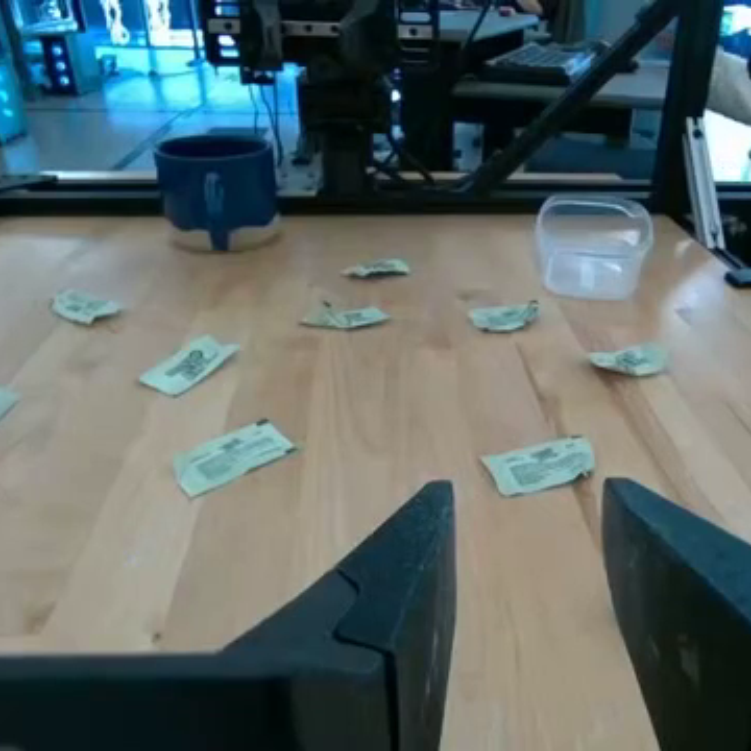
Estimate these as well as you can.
Q1. Quick one: is the blue mug under 200 millimeters wide?
A1. Yes.

